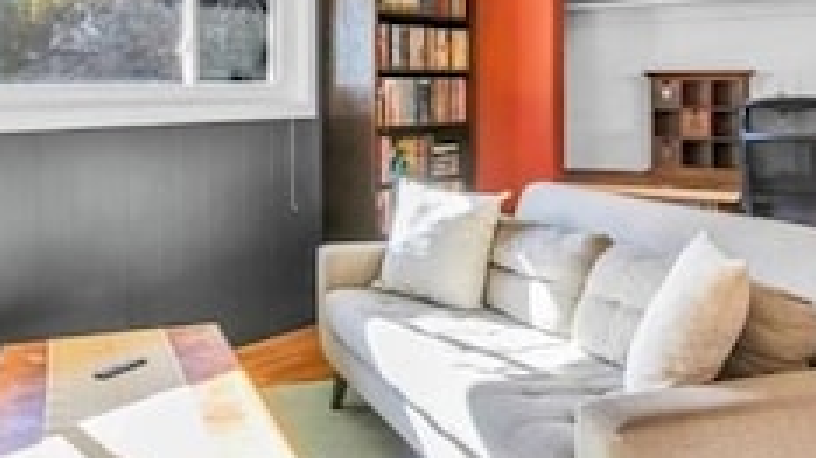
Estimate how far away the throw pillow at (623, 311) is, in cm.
269.5
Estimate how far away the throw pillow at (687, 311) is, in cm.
211.7
